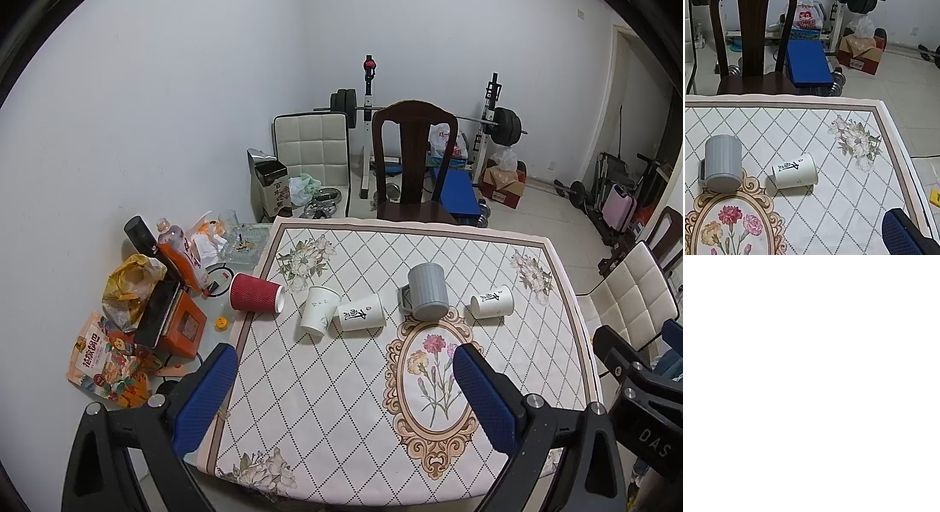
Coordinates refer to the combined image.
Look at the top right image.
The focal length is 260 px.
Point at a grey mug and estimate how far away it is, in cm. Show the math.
Pixel: (722, 163)
Edge pixels: (721, 134), (721, 192)
Apparent span = 192 - 134 = 58 px
Real span ≈ 12.2 cm
Depth = focal length · real span / apparent span = 260 · 12.2 / 58 = 54.7 cm
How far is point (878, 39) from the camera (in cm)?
206.6
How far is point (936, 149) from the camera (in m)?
1.630
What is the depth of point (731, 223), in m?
0.503
